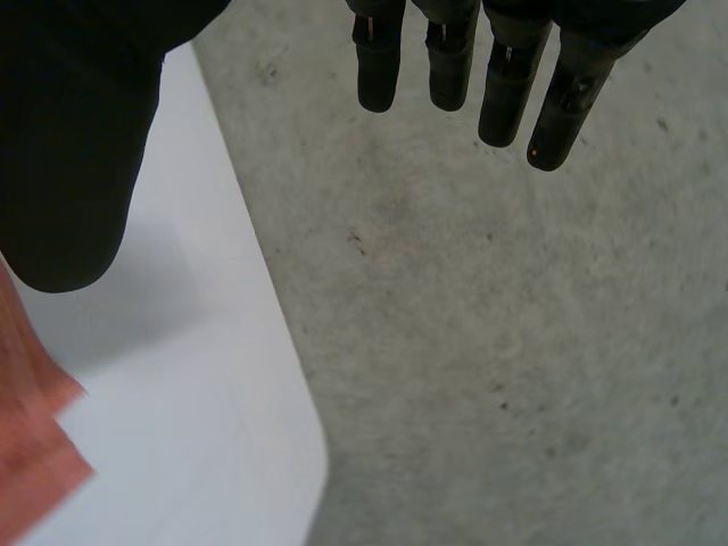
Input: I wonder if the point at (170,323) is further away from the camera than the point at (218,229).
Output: no
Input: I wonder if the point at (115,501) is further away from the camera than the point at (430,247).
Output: no
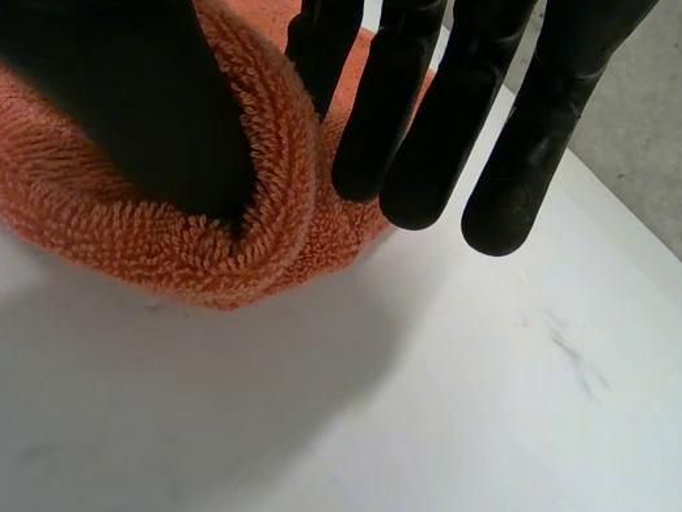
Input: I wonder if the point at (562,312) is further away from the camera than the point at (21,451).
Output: yes
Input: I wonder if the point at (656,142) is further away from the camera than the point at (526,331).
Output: yes
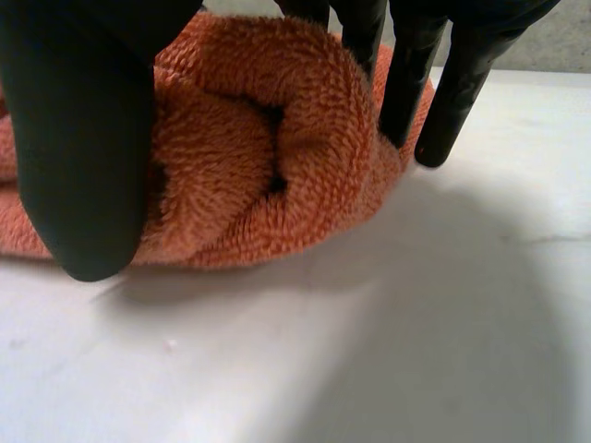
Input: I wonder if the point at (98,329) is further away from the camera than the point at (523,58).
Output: no
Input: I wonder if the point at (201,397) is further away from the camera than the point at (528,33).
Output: no
